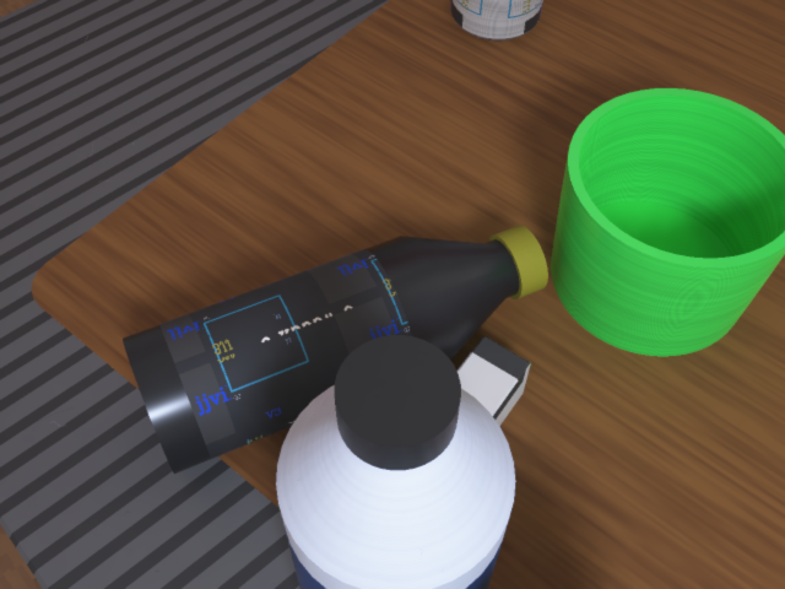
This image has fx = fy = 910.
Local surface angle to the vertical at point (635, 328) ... 3 deg
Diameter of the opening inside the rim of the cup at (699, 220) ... 89 mm
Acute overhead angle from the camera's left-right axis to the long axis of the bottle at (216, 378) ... 25 deg
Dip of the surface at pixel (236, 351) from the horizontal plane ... 16 deg
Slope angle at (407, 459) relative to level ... 90 deg
